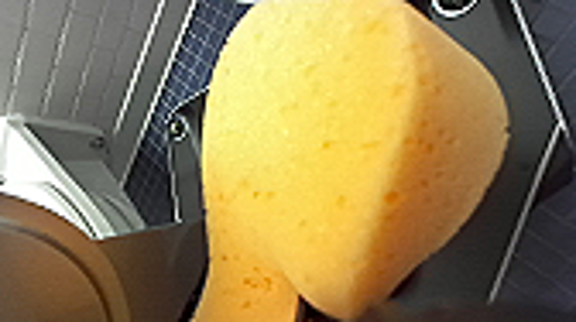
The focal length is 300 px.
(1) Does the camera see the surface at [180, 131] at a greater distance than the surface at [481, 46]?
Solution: Yes
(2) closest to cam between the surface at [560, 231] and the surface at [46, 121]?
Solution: The surface at [560, 231]
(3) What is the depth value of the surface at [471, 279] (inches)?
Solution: About 14.2 inches
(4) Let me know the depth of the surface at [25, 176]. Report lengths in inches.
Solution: About 30.2 inches
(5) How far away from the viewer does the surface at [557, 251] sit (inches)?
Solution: About 22.3 inches
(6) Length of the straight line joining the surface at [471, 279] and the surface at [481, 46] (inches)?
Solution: About 11.2 inches
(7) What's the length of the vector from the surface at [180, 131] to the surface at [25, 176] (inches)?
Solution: About 18.6 inches
